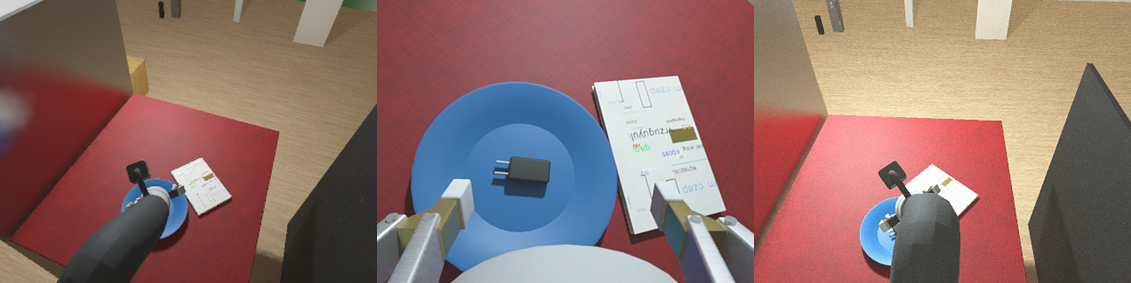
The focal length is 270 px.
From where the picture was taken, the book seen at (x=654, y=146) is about 36.1 cm away.
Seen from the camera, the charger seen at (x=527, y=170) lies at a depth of 30.3 cm.
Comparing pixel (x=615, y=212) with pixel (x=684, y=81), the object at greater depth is pixel (x=684, y=81).
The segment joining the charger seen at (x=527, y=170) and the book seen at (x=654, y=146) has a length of 17.5 cm.
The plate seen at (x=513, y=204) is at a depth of 30.3 cm.
